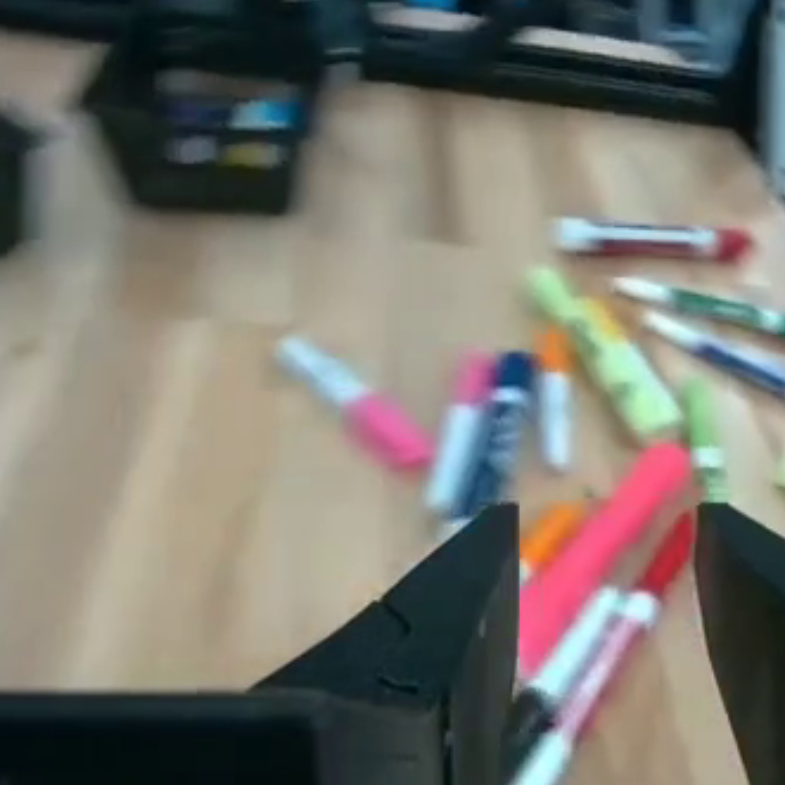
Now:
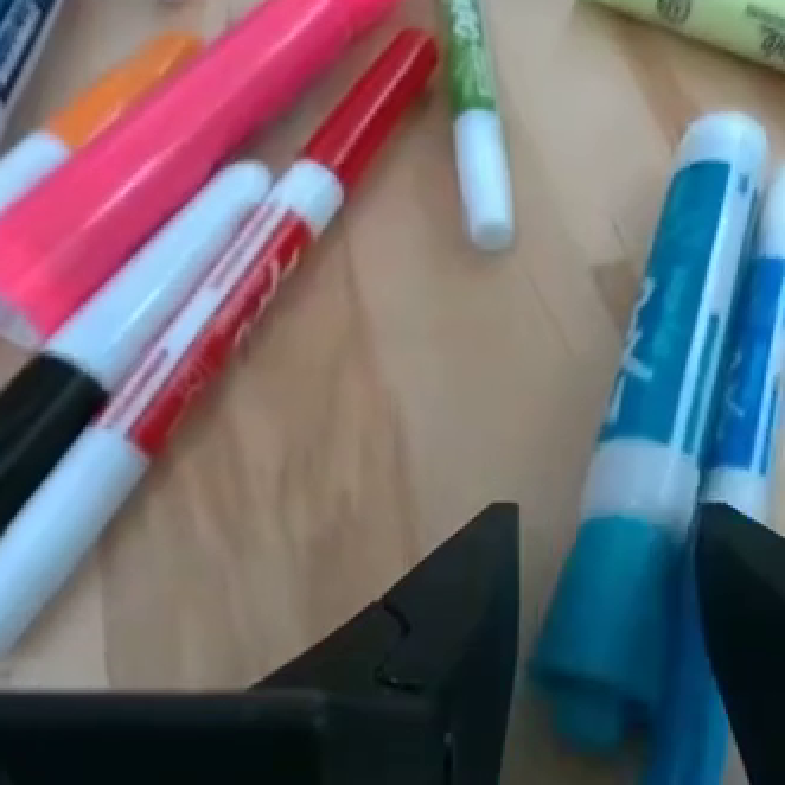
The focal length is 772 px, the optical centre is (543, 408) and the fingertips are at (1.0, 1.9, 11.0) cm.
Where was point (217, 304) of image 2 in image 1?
[604, 671]
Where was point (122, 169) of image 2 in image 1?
[558, 589]
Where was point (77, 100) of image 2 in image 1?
[526, 540]
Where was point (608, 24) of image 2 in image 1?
out of view
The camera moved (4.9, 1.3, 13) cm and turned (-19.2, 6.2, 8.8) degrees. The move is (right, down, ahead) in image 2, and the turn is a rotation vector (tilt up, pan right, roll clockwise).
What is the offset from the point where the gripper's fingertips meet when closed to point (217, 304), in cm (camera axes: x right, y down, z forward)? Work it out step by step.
Match in image 1: (604, 671)
Lens distortion: small
Corrected for the turn = (604, 671) rotated by (19.2, -6.2, -8.8) degrees = (537, 398)
Shift in x = 537 - 217 = 320 px
Pixels from centre = 537 - 543 = -6 px
Depth = (focal length * move right - pixels from centre * move ahead) / shift = (772 * 4.9 - (-6) * 13) / 320 = (3782.8 - (-78)) / 320 = 3860.8 / 320 = 12.1 cm
Right of the camera = (x - centre x) * depth / focal length = (217 - 543) * 12.1 / 772 = -5.1 cm
Down from the camera = (y - centre y) * depth / focal length = (304 - 408) * 12.1 / 772 = -1.6 cm
Offset = (right, down, depth) - fingertips = (-5.1, -1.6, 12.1) - (1.0, 1.9, 11.0) = (-6.1, -3.5, 1.1) cm
Between the fingers? no
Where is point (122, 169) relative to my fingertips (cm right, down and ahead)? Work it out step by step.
Match in image 1: (558, 589)
Lens distortion: small
Corrected for the turn = (558, 589) rotated by (19.2, -6.2, -8.8) degrees = (482, 330)
Shift in x = 482 - 122 = 360 px
Pixels from centre = 482 - 543 = -61 px
Depth = (focal length * move right - pixels from centre * move ahead) / shift = (772 * 4.9 - (-61) * 13) / 360 = (3782.8 - (-793)) / 360 = 4575.8 / 360 = 12.7 cm
Right of the camera = (x - centre x) * depth / focal length = (122 - 543) * 12.7 / 772 = -6.9 cm
Down from the camera = (y - centre y) * depth / focal length = (169 - 408) * 12.7 / 772 = -3.9 cm
Offset = (right, down, depth) - fingertips = (-6.9, -3.9, 12.7) - (1.0, 1.9, 11.0) = (-7.9, -5.8, 1.7) cm
Between the fingers? no
